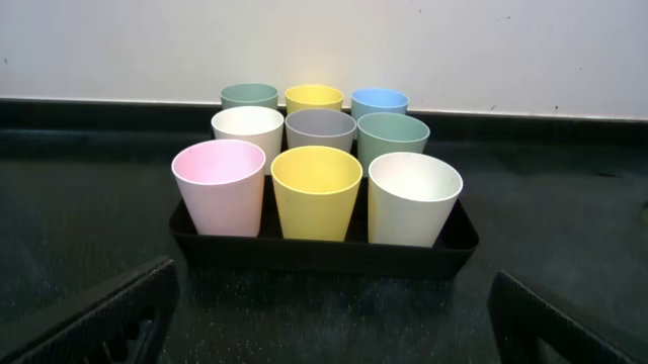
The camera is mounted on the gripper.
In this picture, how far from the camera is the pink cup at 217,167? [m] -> It's roughly 0.303m from the lens.
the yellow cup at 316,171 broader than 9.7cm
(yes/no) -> no
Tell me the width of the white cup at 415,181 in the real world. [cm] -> Maybe 6.3cm.
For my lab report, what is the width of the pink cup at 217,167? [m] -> Looks like 0.066m.
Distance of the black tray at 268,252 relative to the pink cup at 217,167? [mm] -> It's about 94mm.
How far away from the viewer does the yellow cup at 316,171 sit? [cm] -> 30.4cm or so.
